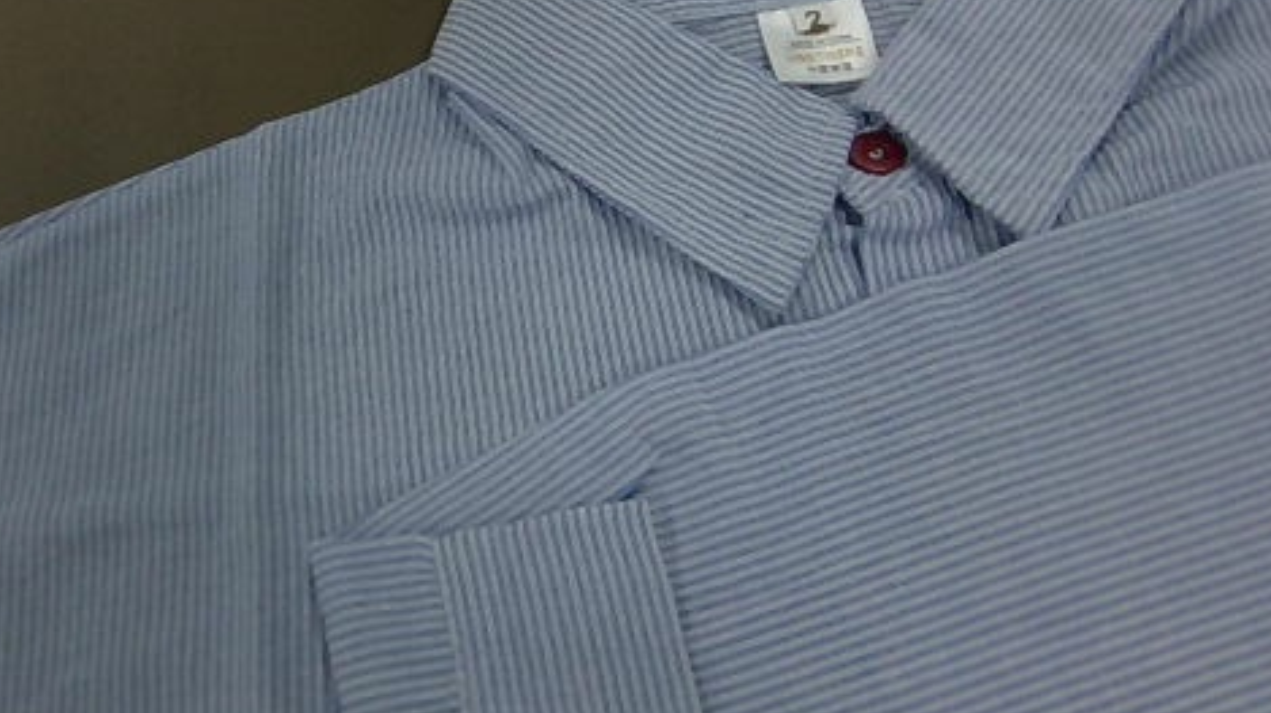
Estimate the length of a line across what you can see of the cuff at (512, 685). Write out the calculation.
Actual span ≈ 6.8 cm
Endpoints: (341, 710), (687, 661)
Apparent span = √((687 - 341)² + (710 - 661)²) = 349 px
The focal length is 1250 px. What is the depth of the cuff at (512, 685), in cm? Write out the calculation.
Depth = focal length · actual span / apparent span = 1250 · 6.8 / 349 = 24.4 cm
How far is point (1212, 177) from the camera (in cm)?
27.5
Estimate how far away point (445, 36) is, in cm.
32.0
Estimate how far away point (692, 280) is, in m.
0.28
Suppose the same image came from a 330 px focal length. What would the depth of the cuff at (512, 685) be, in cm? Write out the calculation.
Depth = focal length · actual span / apparent span = 330 · 6.8 / 349 = 6.4 cm
